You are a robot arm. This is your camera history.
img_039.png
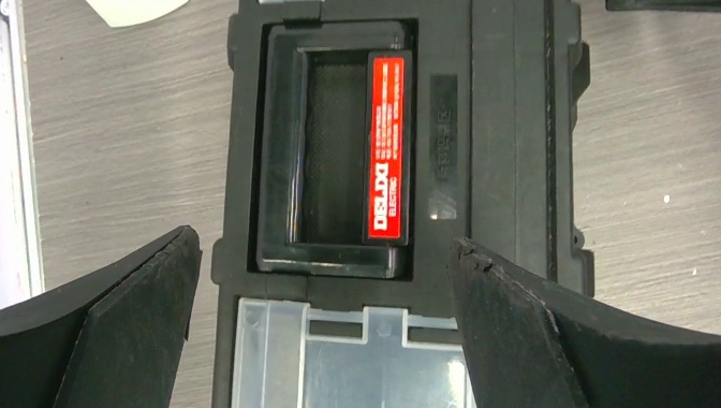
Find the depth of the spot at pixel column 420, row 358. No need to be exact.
21 cm.
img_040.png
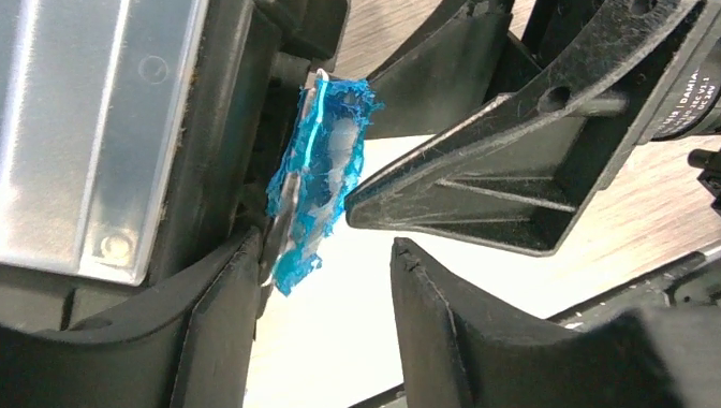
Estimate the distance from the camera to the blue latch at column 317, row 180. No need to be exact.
16 cm.
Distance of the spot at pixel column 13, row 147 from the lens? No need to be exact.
9 cm.
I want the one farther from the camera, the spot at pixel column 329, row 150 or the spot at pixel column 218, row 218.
The spot at pixel column 329, row 150.
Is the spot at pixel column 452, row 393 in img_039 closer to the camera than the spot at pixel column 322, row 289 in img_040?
Yep.
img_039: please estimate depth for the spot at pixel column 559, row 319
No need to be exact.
8 cm.
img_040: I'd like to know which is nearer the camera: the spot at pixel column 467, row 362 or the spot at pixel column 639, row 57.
The spot at pixel column 467, row 362.
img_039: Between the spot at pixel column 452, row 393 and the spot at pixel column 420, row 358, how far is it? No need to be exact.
2 cm.
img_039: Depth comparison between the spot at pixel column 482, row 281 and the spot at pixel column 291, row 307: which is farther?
The spot at pixel column 291, row 307.
